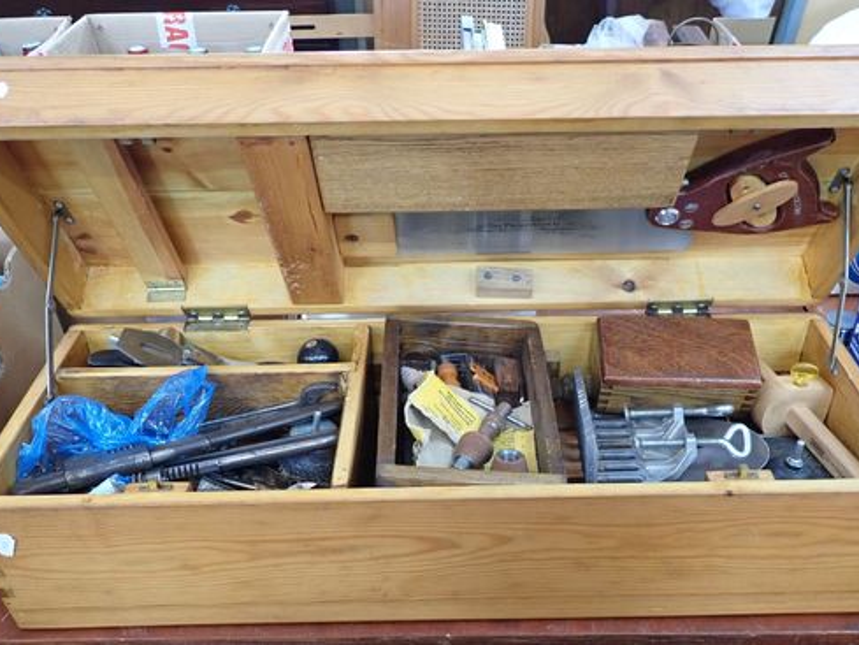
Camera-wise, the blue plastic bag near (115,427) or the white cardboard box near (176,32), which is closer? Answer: the blue plastic bag
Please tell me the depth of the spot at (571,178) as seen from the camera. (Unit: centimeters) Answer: 74.5 cm
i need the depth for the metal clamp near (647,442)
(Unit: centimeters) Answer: 80.8 cm
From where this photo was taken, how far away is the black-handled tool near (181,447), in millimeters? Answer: 751 mm
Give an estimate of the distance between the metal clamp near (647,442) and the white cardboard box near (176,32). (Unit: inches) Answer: 28.6 in
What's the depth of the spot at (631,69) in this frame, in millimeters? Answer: 653 mm
